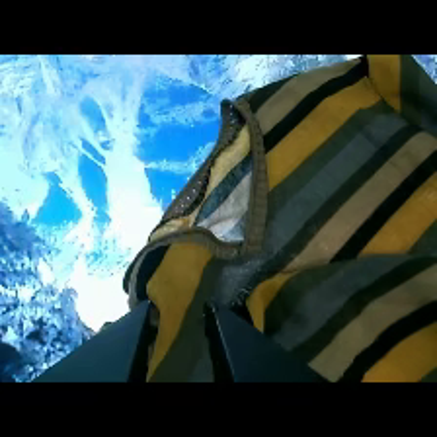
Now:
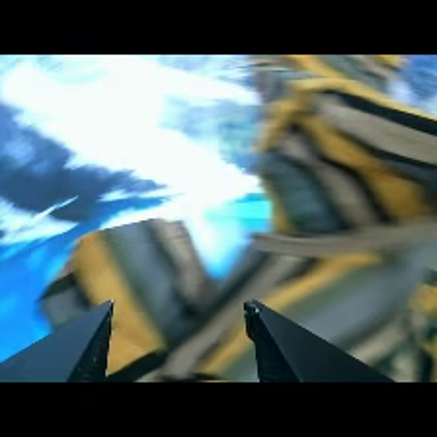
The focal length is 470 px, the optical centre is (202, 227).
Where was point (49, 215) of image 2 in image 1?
out of view
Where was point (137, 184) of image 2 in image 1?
out of view
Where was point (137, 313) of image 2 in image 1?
out of view
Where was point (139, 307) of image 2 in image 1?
out of view
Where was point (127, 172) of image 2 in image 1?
out of view
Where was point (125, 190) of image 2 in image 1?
out of view
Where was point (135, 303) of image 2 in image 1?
out of view
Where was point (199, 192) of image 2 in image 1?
out of view
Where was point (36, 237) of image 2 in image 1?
out of view
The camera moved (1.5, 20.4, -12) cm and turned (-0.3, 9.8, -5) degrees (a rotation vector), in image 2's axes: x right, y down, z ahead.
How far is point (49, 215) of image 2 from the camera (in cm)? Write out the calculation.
Match in image 1: out of view, so can't triangulate
Estimated depth: about 41.0 cm
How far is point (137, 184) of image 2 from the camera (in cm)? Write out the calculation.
Match in image 1: out of view, so can't triangulate
Estimated depth: about 44.8 cm
